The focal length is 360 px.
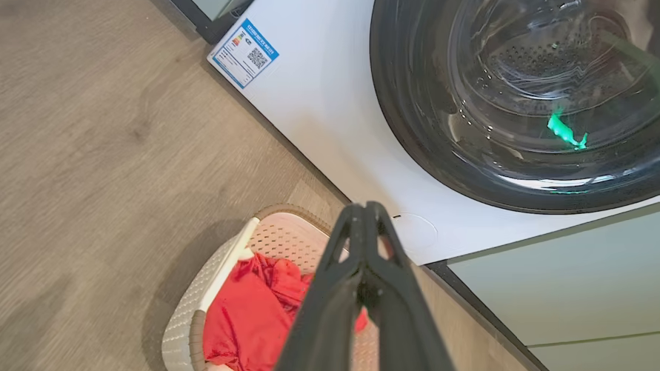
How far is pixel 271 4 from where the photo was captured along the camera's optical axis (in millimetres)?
507

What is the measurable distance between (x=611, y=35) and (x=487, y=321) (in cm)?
86.9

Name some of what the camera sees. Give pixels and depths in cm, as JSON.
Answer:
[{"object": "basket", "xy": [197, 308], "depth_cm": 36.1}]

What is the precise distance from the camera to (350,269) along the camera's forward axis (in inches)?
3.33

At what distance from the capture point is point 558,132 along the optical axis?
48.4cm

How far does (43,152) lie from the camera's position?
45.4cm

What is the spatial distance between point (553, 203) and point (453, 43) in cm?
28.6

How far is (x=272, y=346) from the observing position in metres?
0.482

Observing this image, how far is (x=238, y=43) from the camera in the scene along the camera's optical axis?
57.6cm

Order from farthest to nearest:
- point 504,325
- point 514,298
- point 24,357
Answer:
point 504,325, point 514,298, point 24,357

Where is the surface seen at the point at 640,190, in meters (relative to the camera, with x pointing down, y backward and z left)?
(0.009, -0.449, -0.429)

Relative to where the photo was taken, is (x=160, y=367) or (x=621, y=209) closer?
(x=160, y=367)

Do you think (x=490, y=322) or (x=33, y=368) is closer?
(x=33, y=368)

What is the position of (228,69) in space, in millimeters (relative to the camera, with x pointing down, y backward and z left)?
(-195, -622, 169)

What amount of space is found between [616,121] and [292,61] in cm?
47.1

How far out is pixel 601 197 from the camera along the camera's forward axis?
48.0cm

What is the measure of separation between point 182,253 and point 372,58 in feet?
1.205

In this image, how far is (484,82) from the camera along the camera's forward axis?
1.582 ft
